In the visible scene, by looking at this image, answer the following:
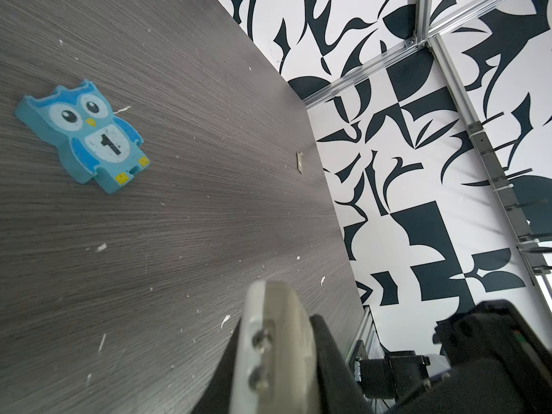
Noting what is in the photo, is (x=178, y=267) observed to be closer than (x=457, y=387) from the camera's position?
No

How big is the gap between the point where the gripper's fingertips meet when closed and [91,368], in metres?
0.13

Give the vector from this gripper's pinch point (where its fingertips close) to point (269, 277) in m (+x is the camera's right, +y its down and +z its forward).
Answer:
(-0.009, 0.047, 0.243)

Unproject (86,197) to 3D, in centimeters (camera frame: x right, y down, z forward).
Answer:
(-13.5, -0.7, 16.8)

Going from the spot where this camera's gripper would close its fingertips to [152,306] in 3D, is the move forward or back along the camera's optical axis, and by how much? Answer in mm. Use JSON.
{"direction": "forward", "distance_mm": 91}

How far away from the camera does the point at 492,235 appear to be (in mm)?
635

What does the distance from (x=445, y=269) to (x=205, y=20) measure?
0.84m

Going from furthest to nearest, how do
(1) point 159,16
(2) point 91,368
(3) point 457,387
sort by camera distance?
(1) point 159,16, (2) point 91,368, (3) point 457,387

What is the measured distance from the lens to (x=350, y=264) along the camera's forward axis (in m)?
0.82

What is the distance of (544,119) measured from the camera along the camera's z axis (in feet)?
1.94

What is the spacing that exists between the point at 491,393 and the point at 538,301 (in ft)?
2.51

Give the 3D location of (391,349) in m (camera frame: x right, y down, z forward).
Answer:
(0.366, 0.421, 0.746)

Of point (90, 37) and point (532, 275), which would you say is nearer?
point (90, 37)

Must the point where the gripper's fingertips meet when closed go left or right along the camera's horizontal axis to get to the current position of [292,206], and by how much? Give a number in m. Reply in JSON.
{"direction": "right", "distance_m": 0.035}

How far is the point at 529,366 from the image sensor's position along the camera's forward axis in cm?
10.6

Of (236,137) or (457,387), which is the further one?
(236,137)

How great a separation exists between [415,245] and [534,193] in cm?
30.9

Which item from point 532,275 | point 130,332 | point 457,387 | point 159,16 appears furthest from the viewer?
point 532,275

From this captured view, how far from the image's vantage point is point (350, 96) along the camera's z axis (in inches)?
33.04

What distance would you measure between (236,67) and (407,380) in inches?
24.77

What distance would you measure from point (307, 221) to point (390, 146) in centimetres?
44.9

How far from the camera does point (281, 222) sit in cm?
41.6

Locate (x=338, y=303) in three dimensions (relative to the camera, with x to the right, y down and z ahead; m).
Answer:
(0.149, 0.213, 0.555)

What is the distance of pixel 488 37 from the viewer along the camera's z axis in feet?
2.14

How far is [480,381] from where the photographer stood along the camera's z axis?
10.7 cm

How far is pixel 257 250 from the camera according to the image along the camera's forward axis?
0.33 metres

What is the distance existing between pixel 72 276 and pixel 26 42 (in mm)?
154
